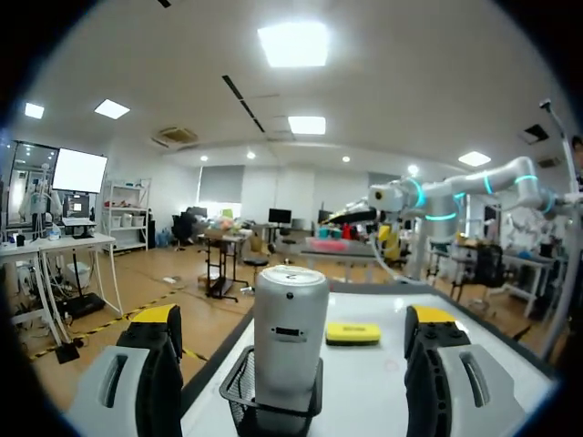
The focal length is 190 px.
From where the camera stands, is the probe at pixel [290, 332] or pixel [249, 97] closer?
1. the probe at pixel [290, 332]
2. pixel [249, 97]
1.

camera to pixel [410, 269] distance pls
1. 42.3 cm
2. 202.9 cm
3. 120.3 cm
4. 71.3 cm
2.

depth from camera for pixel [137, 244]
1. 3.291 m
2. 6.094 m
1.

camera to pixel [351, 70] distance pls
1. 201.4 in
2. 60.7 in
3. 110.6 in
2.

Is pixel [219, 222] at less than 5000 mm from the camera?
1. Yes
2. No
1.

